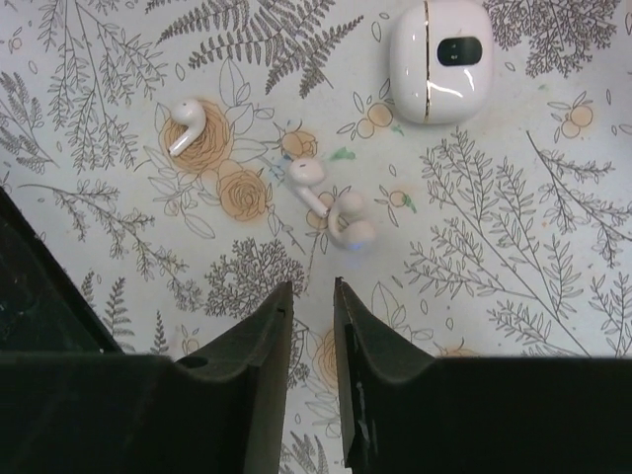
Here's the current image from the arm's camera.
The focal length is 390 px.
[request] When you look at this photo, can you tell me which of the two, the surface at (98,45) or the surface at (592,131), is positioned farther away from the camera that took it?
[reply] surface at (98,45)
[request] Which is closer to the camera if you compare the surface at (610,415) and the surface at (346,76)?
[reply] surface at (610,415)
[request] Need depth of the surface at (262,23) from the camera. I need it in meters. Digits only.
[reply] 0.20
[request] From where this photo was taken, how far away is the surface at (567,78)? I need it in meters. Digits only.
[reply] 0.18
[request] the depth at the surface at (215,78)? I need it in meters. Digits only.
[reply] 0.21
[request] Between the surface at (610,415) and the surface at (567,78), what's the distance? I need it in meters. Digits only.
[reply] 0.20
[request] How far is the surface at (262,23) to the surface at (592,131)? I need it in meters. Digits only.
[reply] 0.17
